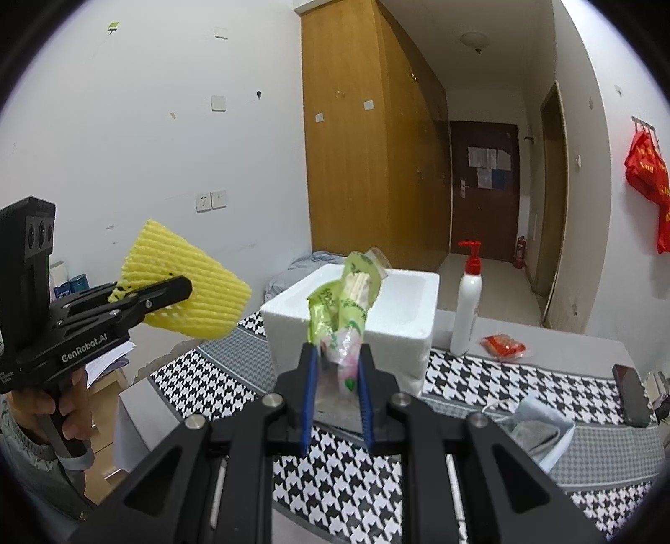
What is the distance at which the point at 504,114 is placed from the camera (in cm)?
242.1

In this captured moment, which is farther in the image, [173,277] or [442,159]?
[442,159]

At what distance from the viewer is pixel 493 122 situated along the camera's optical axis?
2.571 metres

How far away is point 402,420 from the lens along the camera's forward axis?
0.236ft

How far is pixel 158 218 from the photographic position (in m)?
0.902

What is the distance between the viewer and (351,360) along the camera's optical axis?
4.13 inches

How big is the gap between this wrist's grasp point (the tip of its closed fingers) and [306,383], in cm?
4.1

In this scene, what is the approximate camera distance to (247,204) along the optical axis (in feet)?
4.262

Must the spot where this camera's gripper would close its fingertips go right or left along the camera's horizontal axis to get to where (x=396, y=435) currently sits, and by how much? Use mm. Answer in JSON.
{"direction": "right", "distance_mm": 18}

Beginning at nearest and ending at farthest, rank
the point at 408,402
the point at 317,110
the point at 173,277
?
the point at 408,402 < the point at 173,277 < the point at 317,110

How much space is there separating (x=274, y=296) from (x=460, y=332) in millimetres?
1178

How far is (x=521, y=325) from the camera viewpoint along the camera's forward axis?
18.12 inches

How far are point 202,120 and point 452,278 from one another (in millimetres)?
2790

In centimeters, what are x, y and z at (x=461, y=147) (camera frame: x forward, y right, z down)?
(299.9, 182.6, -199.7)

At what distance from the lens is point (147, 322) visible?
5.96 inches

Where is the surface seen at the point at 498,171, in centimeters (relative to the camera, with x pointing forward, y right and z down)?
(283.0, 231.2, -160.8)

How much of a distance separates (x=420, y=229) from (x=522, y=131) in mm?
2521

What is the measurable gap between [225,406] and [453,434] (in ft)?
1.189

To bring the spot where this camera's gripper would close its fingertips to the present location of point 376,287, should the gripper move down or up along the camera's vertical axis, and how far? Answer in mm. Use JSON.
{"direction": "up", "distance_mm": 35}

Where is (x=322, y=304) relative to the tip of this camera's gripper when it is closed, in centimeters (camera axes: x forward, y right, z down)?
(1.2, -0.8, -2.6)

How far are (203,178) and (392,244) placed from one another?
3.795ft

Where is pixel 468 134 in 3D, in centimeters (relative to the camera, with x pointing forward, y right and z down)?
(287.0, 191.5, -216.3)

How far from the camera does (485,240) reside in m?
3.295

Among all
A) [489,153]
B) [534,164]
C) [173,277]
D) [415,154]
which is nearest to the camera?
[173,277]

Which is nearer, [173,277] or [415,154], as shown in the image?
[173,277]

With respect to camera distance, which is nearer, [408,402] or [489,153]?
[408,402]

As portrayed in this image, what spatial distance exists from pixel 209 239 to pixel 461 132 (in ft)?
11.879
